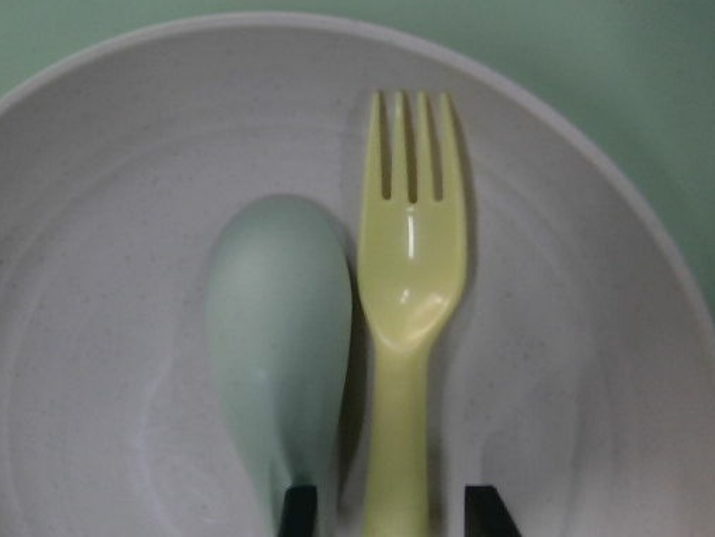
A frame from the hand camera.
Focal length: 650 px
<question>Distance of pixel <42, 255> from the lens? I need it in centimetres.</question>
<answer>15.9 centimetres</answer>
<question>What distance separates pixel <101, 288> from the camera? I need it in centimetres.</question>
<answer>16.2 centimetres</answer>
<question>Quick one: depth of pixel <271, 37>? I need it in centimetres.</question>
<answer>13.4 centimetres</answer>
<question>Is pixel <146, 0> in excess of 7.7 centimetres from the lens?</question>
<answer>yes</answer>
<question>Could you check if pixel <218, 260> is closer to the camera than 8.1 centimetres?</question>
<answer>no</answer>
